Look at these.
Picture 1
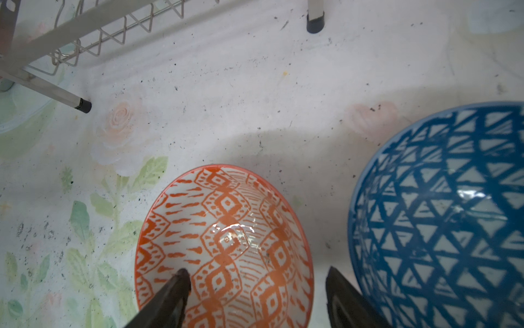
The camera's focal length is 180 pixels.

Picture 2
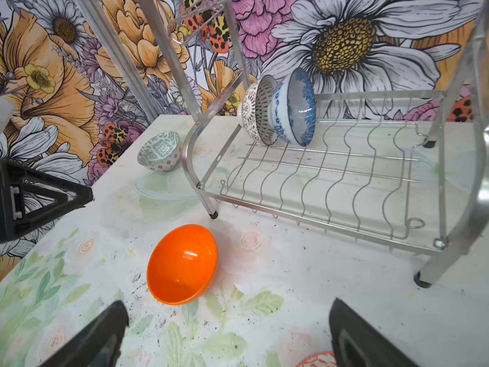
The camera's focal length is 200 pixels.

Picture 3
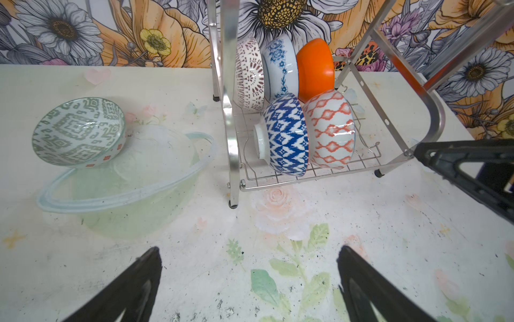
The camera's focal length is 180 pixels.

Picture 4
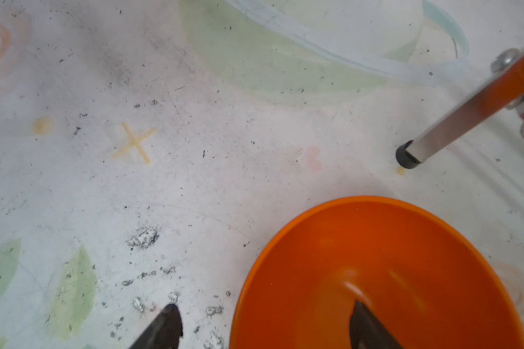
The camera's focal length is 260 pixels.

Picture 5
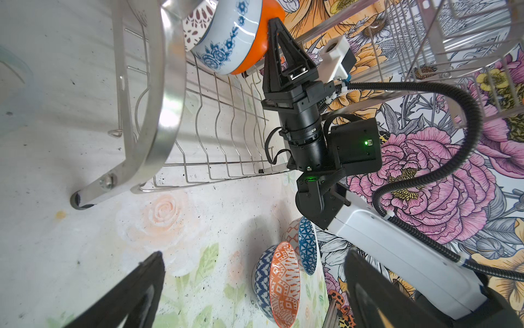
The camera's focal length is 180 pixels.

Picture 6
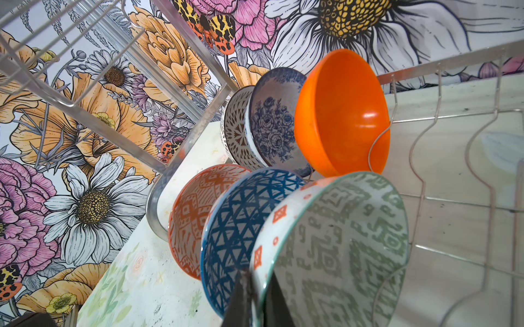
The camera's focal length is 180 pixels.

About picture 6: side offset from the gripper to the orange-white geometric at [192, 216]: Left by 73 mm
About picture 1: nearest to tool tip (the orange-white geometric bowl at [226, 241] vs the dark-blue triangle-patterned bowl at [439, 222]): The orange-white geometric bowl
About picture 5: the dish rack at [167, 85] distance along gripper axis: 18 mm
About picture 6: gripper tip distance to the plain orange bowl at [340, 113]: 172 mm
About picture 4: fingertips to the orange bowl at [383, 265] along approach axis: 35 mm
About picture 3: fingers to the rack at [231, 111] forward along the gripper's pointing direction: 140 mm
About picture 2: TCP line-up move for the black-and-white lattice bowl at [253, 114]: Right by 49 mm, then up by 45 mm
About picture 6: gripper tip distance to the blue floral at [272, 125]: 191 mm
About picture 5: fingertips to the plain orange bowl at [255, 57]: 218 mm
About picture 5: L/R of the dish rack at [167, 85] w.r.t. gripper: Left
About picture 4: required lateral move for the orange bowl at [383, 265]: Right
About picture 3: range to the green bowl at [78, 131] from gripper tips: 376 mm
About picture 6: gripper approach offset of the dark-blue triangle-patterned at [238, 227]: 41 mm
